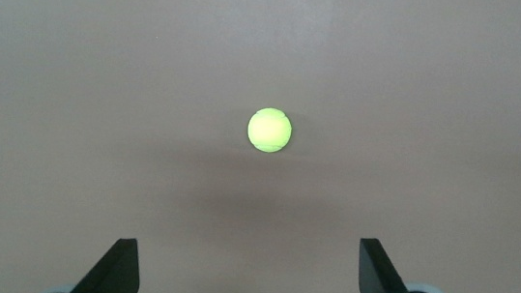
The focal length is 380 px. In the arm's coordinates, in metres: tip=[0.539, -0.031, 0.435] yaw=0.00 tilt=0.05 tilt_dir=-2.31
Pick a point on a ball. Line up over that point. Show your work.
Ball: pixel (269, 131)
Spot straight below the gripper: (275, 111)
Offset right in the image ≈ -0.009 m
Offset up in the image ≈ -0.026 m
Image right, in the arm's axes = (cos(yaw), sin(yaw)) = (cos(0.00), sin(0.00)) = (1.000, 0.000)
Image up, in the arm's axes = (-sin(yaw), cos(yaw)) = (0.000, 1.000)
Move = offset right × image right + offset up × image up = -0.009 × (1.000, 0.000) + (-0.026) × (0.000, 1.000) = (-0.009, -0.026) m
Goal = tip + move = (0.539, -0.031) + (-0.009, -0.026) = (0.530, -0.057) m
Distance to move = √((-0.009)² + (-0.026)²) = 0.028 m
Lined up before moving (within 0.02 m)? 0.028 ≥ 0.02, so no
